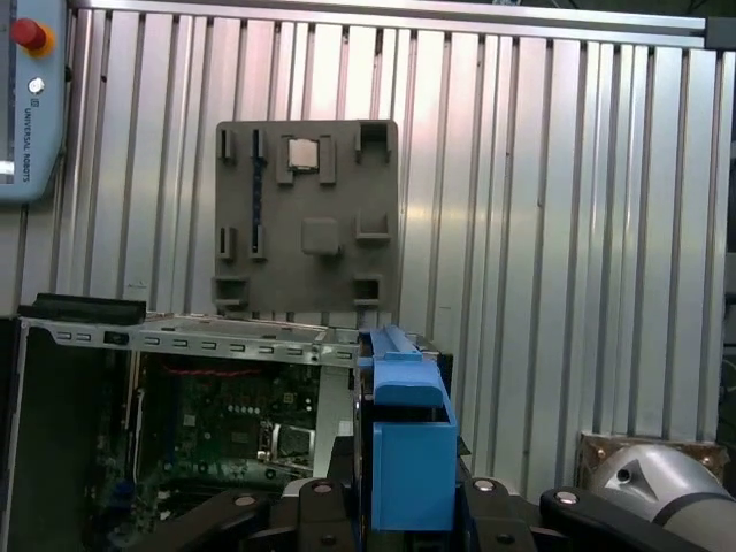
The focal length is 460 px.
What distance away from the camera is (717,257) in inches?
20.66

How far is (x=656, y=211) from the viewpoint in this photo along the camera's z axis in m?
0.526

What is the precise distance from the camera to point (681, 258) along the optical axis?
52.5 centimetres

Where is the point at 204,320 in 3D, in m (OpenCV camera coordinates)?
(-0.160, 0.039, 0.454)

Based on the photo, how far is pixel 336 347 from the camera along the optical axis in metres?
0.350

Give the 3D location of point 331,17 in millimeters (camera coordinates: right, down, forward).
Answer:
(-39, -310, 532)

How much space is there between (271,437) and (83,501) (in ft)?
0.691

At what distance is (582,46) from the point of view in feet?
1.753

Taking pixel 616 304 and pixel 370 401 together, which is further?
pixel 616 304

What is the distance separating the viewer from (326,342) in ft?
1.194

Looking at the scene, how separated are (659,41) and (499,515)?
0.629 m

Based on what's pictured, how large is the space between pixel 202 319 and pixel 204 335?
12.2 centimetres

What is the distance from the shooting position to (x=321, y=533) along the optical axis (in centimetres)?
9.2

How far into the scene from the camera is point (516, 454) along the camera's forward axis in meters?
0.519

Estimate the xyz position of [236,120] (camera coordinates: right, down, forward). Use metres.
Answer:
(-0.150, -0.187, 0.528)

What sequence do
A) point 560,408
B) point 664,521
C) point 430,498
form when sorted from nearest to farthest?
point 430,498, point 664,521, point 560,408

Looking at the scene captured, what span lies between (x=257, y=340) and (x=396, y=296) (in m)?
0.213

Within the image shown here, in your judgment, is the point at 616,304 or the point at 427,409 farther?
the point at 616,304

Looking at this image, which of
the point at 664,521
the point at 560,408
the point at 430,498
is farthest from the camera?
the point at 560,408

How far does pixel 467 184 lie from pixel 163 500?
0.484 meters

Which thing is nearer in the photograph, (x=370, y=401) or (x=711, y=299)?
(x=370, y=401)

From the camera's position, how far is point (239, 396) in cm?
50.1

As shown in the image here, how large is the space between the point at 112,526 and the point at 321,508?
51.2cm
